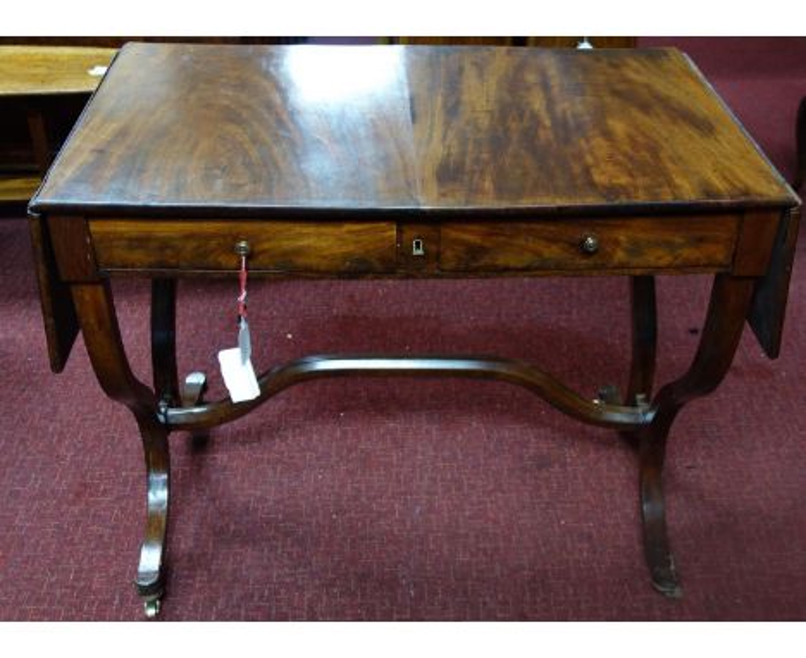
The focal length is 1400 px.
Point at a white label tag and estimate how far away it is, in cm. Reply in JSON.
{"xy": [238, 376], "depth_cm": 191.3}
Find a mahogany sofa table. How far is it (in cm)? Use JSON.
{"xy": [412, 216], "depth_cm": 176.9}
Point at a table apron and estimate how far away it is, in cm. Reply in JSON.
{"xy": [419, 245], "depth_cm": 180.3}
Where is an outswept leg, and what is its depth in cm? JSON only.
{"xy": [145, 419], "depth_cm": 219.0}
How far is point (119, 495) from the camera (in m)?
2.378
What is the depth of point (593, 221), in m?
1.798
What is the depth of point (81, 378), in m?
2.651
